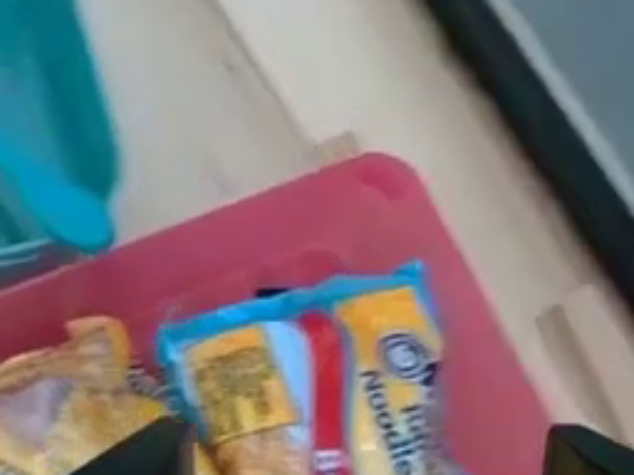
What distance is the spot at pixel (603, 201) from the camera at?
0.386 m
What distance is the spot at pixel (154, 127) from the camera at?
0.351 m
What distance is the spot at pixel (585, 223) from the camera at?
0.392 m
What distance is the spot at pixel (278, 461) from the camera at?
0.256 m
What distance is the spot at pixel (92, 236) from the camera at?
0.251 m
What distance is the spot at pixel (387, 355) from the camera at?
0.292 m
